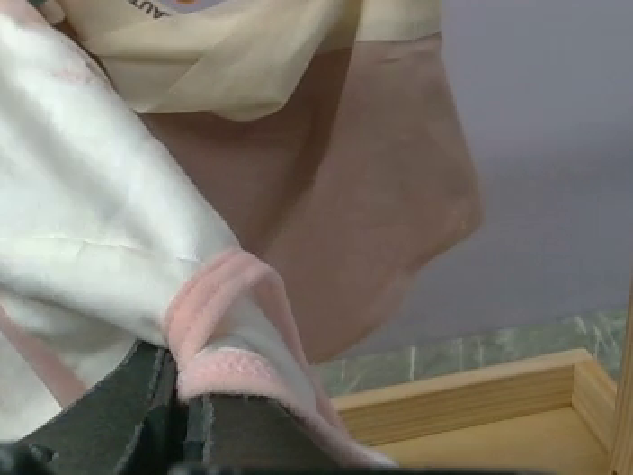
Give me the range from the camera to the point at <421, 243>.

374 millimeters

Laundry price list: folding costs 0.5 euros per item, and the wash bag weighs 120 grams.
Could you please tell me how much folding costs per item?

Folding costs 0.5 euros per item.

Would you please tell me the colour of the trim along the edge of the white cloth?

Light pink

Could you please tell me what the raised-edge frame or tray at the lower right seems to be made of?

It seems to be made of wood.

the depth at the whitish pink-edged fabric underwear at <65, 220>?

136 millimeters

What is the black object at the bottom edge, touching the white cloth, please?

A gripper's fingers

